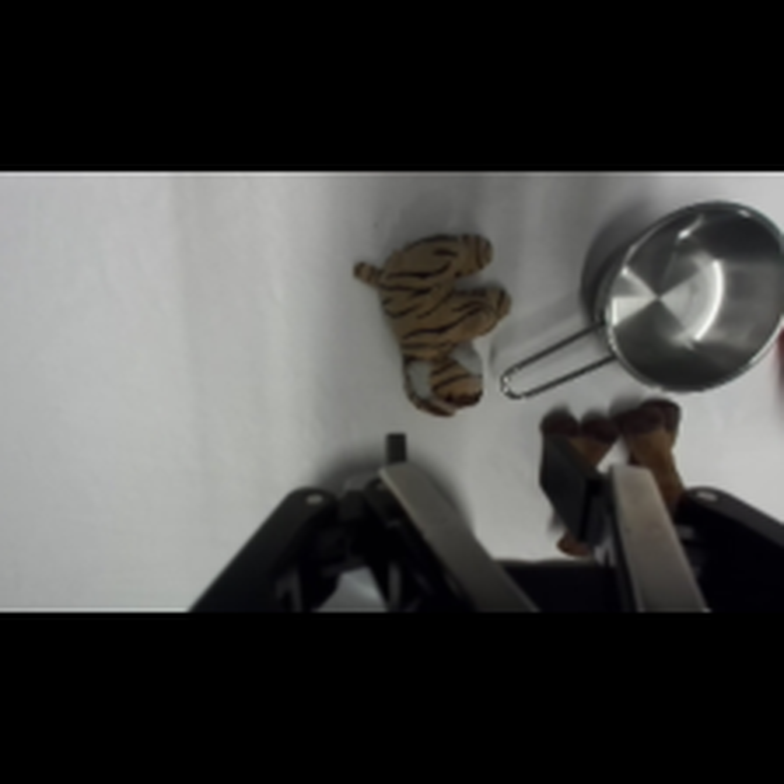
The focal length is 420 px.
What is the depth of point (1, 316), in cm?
35.0
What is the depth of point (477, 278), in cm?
34.6
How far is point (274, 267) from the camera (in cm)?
34.2
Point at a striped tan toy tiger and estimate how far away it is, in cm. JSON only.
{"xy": [435, 323], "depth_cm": 30.4}
